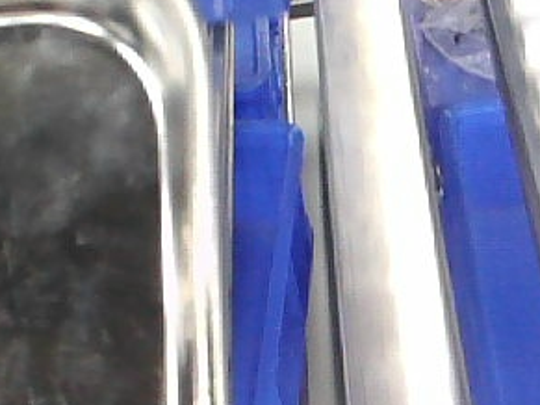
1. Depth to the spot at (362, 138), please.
Around 0.35 m.
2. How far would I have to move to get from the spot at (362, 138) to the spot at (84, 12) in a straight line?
Best guess: 0.20 m.
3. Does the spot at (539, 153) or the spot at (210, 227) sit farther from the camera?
That would be the spot at (539, 153).
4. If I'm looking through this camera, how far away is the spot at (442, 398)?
0.29 m from the camera.
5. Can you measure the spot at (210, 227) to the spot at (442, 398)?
Straight line: 0.16 m.
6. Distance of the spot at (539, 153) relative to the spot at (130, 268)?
Looks like 0.27 m.
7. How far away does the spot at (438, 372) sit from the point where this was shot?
Maybe 0.29 m.
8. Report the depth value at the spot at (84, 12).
The spot at (84, 12) sits about 0.17 m away.
